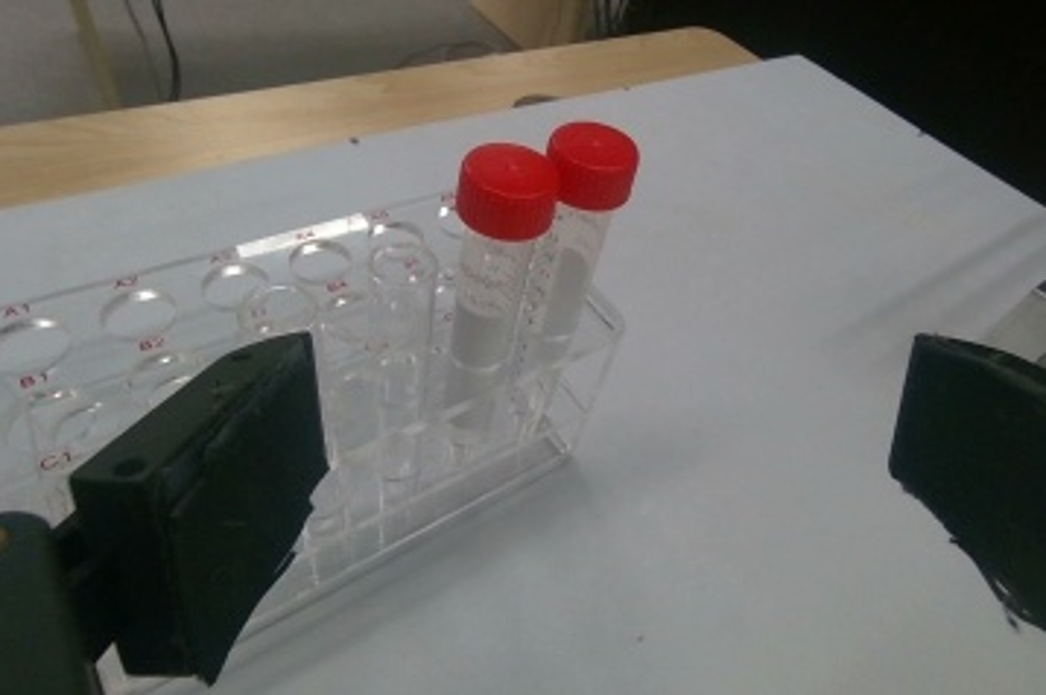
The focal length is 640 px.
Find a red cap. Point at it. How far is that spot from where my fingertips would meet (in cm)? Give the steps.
Where the fingertips would meet: at (596, 361), depth ≈ 11.2 cm
Red cap: at (506, 176), depth ≈ 12.9 cm
Forward = object depth − fingertip depth = 12.9 − 11.2 = 1.7 cm
Right of the fingertips ≈ -1.7 cm
Down from the fingertips ≈ -3.7 cm
Total distance = √(forward² + right² + down²) = √(1.7² + (-1.7)² + (-3.7)²) = 4.4 cm
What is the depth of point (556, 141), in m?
0.14
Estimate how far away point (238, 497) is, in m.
0.07
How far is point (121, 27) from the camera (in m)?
1.62
